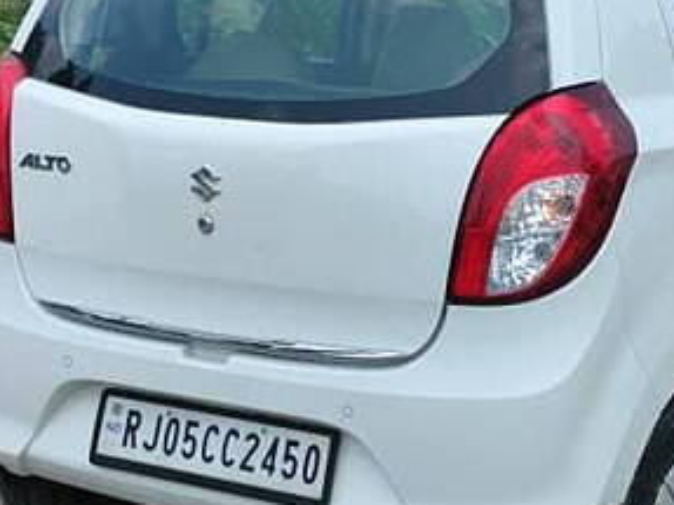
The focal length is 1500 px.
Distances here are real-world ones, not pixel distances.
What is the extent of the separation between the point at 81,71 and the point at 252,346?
0.75 metres

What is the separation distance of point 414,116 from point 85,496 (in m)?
1.47

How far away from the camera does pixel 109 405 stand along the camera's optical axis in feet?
10.3

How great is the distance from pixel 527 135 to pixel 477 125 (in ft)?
0.31

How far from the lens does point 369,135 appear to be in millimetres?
2824

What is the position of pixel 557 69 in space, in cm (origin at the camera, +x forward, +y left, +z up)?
(284, -42, 35)

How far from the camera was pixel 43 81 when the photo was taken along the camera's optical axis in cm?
331

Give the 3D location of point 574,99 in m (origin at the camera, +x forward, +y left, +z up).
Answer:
(2.82, -0.45, 0.29)

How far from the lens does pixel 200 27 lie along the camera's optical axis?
3212mm

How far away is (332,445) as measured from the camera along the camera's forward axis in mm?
2857

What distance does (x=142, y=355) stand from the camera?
3.05 meters

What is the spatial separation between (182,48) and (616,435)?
1.21 metres

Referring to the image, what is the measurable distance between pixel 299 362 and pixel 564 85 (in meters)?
0.73

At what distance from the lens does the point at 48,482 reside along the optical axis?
11.4 feet

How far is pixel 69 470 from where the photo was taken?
3177 mm

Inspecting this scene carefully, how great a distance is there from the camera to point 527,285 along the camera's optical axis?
8.98 ft

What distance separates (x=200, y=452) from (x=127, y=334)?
294 millimetres

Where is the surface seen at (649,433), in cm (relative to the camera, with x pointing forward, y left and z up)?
(291, -61, -36)
